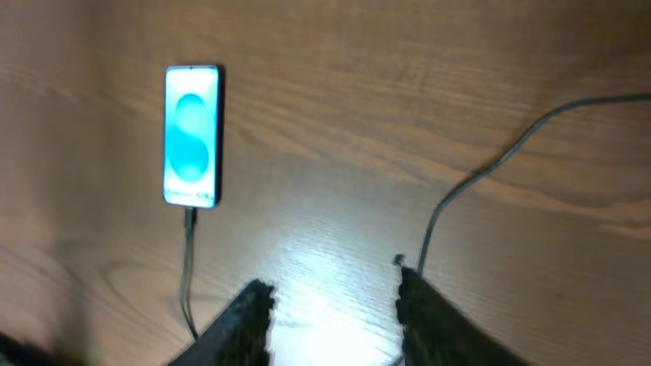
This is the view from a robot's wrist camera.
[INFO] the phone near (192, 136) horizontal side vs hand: left
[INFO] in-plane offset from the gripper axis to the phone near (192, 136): left 0.148 m / down 0.037 m
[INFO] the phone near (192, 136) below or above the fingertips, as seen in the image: above
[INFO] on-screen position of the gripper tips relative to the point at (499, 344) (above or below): above
